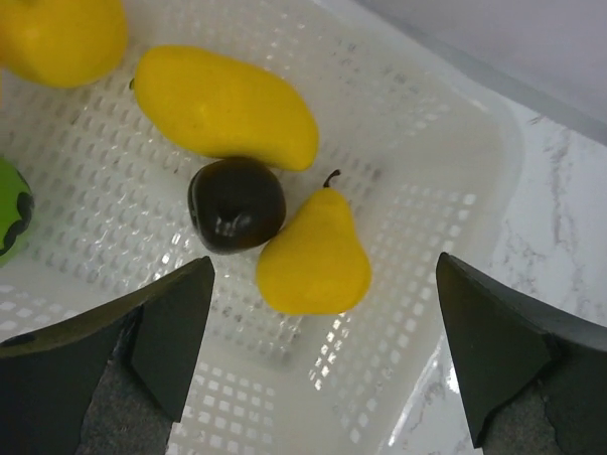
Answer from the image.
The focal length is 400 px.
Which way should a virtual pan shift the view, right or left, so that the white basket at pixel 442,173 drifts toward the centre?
Right
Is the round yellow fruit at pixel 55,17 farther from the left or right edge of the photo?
Right
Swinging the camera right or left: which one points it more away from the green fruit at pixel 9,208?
Right
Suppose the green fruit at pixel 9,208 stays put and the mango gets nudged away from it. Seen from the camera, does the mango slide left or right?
Right
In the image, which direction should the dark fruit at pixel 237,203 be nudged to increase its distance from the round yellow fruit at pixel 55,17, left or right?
Right
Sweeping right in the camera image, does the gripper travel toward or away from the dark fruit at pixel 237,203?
Away from
